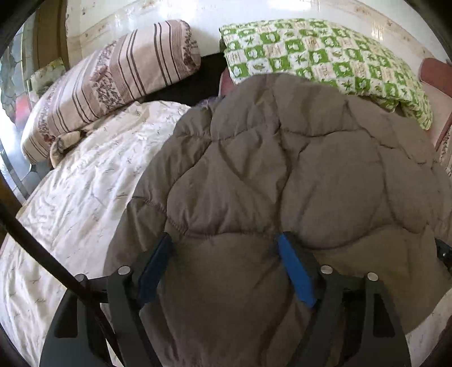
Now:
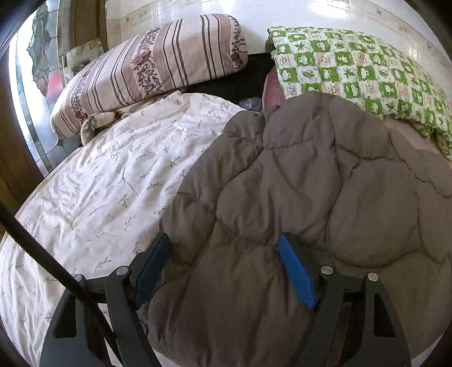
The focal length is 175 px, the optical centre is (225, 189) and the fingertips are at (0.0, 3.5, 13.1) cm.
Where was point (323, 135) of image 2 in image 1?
[267, 119]
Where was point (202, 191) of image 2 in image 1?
[153, 193]
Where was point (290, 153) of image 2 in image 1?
[235, 142]
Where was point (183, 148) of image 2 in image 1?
[144, 157]
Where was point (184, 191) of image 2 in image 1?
[137, 195]
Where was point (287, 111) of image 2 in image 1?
[230, 100]
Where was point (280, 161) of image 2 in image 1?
[227, 151]
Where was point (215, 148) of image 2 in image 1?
[164, 149]
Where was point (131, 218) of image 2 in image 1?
[102, 229]
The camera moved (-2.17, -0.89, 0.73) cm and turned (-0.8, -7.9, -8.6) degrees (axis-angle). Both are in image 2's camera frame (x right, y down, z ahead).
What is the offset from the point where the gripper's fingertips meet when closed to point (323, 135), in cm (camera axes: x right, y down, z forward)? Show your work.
In image 1: (267, 119)
Lens distortion: too large to triangulate
Depth ≈ 13.8 cm
Right of the camera ≈ 9.1 cm
Down from the camera ≈ -5.0 cm
Offset = (right, down, depth) - fingertips = (9.1, -5.0, 13.8) - (0.0, 3.5, 13.1) = (9.1, -8.5, 0.7) cm
Would the fingertips close on that exact spot? no
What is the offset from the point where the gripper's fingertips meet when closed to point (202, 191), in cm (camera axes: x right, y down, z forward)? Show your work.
In image 1: (153, 193)
Lens distortion: too large to triangulate
Depth ≈ 14.1 cm
Right of the camera = (x - centre x) * depth / focal length = (202 - 225) * 14.1 / 175 = -1.9 cm
Down from the camera = (y - centre y) * depth / focal length = (191 - 189) * 14.1 / 175 = 0.2 cm
Offset = (right, down, depth) - fingertips = (-1.9, 0.2, 14.1) - (0.0, 3.5, 13.1) = (-1.9, -3.3, 1.0) cm
Would the fingertips close on that exact spot? no
